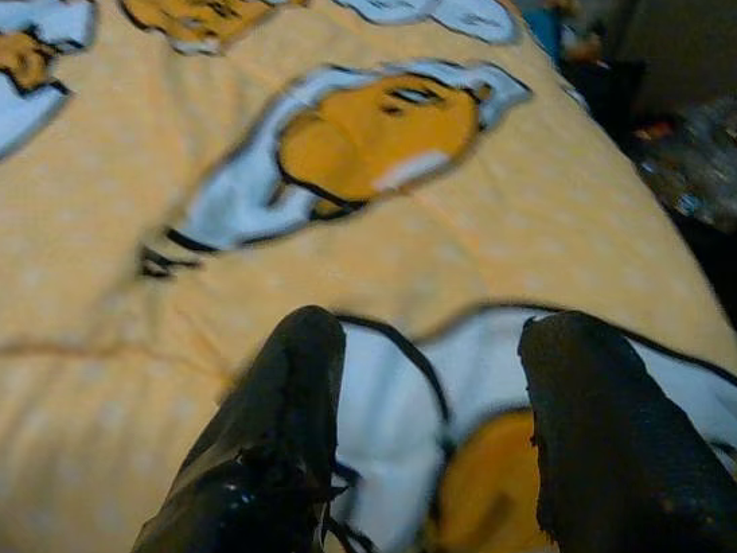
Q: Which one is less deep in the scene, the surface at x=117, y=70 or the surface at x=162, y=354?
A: Checking the surface at x=117, y=70 against the surface at x=162, y=354, the one with less depth is the surface at x=162, y=354.
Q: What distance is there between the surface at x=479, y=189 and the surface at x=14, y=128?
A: The surface at x=479, y=189 and the surface at x=14, y=128 sit about 28.9 centimetres from each other.
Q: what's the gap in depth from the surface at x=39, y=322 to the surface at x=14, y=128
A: Subtracting the depth of the surface at x=39, y=322 from that of the surface at x=14, y=128 gives 9.1 centimetres.
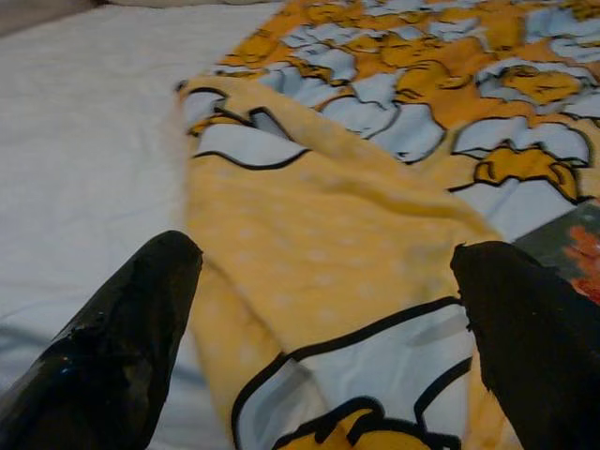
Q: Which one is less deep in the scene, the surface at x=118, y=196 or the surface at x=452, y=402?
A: Checking the surface at x=118, y=196 against the surface at x=452, y=402, the one with less depth is the surface at x=452, y=402.
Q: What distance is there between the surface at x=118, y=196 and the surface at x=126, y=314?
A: The surface at x=118, y=196 and the surface at x=126, y=314 sit about 38.9 centimetres from each other.
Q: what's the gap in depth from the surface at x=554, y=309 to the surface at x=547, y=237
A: Subtracting the depth of the surface at x=554, y=309 from that of the surface at x=547, y=237 gives 23.9 centimetres.
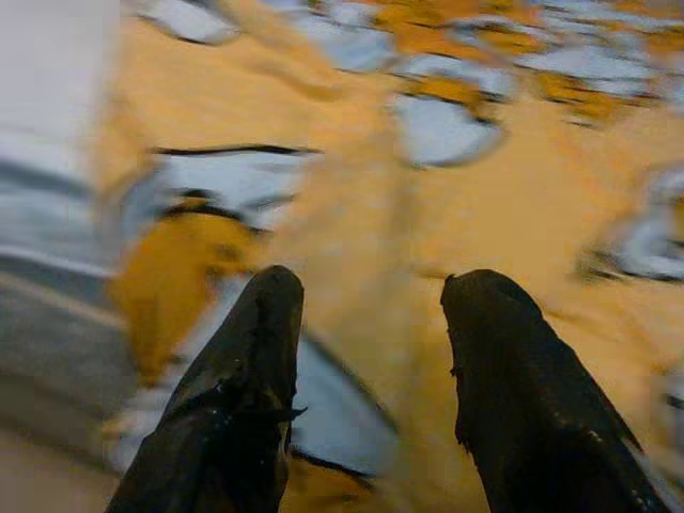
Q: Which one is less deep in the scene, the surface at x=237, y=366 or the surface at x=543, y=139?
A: Checking the surface at x=237, y=366 against the surface at x=543, y=139, the one with less depth is the surface at x=237, y=366.
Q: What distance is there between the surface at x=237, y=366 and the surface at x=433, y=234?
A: The surface at x=237, y=366 and the surface at x=433, y=234 sit about 24.7 centimetres from each other.
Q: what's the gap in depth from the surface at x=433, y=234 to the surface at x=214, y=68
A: Subtracting the depth of the surface at x=433, y=234 from that of the surface at x=214, y=68 gives 6.4 centimetres.
